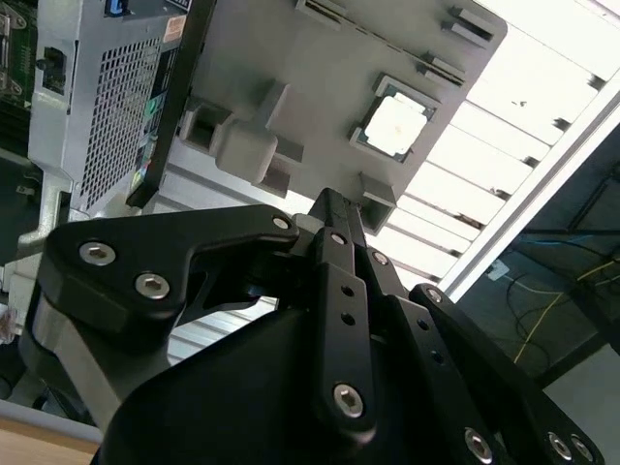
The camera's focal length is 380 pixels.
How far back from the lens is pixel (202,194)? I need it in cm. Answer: 39.6
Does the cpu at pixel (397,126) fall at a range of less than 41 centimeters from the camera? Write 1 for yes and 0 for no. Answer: 1
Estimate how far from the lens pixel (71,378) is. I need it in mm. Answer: 72
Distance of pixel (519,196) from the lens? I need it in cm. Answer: 38.2
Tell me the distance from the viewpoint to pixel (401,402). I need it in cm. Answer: 7.6
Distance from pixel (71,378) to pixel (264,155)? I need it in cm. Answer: 16.3
